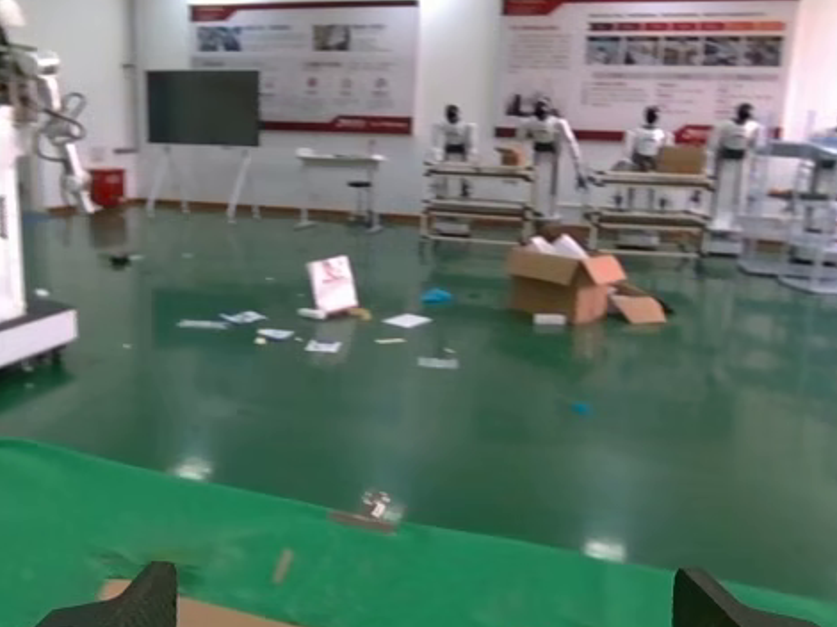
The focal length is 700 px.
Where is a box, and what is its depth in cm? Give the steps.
Position in the image: (547, 284)
Endpoints: (509, 281), (608, 291)
Span in the image = √((608 - 509)² + (291 - 281)²) = 100 px
Real span ≈ 61.0 cm
Distance from the camera = focal length × real span / span in the image = 700 × 61.0 / 100 = 427.0 cm
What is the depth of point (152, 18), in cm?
809.9
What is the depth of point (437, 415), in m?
2.898
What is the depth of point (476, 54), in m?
7.359
